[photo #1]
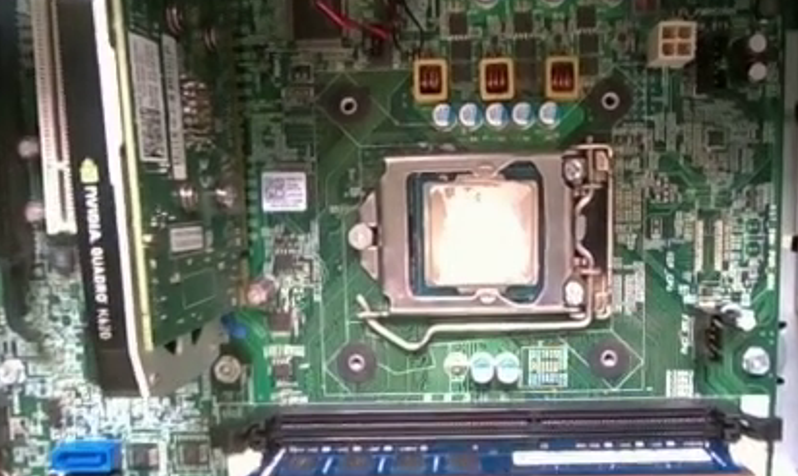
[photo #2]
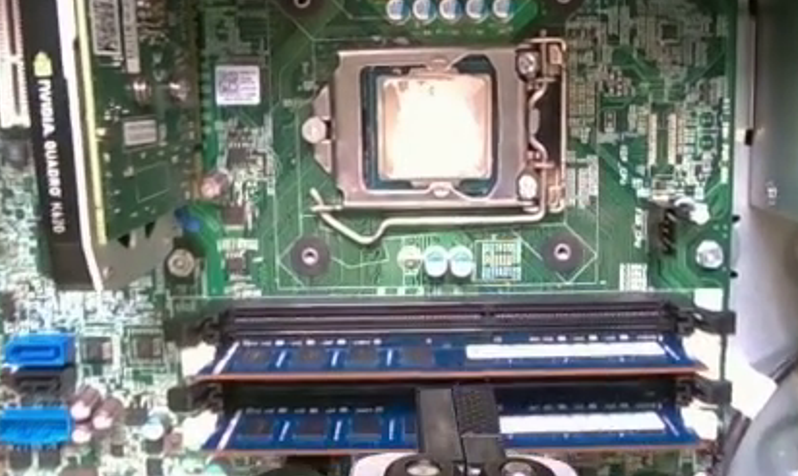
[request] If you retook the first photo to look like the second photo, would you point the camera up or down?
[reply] Down
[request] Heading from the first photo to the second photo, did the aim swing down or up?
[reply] Down
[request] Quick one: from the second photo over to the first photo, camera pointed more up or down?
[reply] Up
